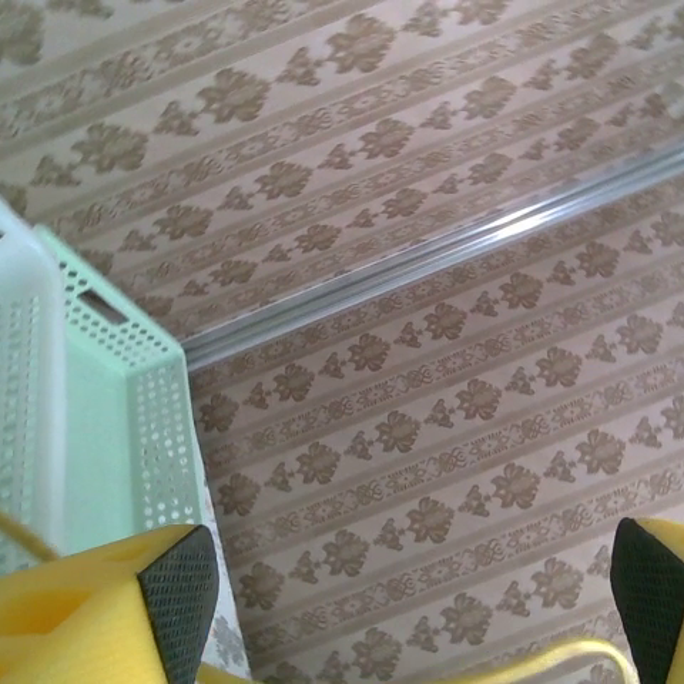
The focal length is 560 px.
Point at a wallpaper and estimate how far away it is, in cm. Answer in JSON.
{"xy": [429, 459], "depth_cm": 84.4}
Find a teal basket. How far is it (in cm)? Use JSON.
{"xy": [131, 435], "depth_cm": 66.6}
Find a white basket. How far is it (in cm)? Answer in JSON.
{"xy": [4, 362], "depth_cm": 42.1}
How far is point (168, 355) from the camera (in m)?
0.708
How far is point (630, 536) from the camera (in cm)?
8.7
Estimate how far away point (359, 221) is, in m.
0.814
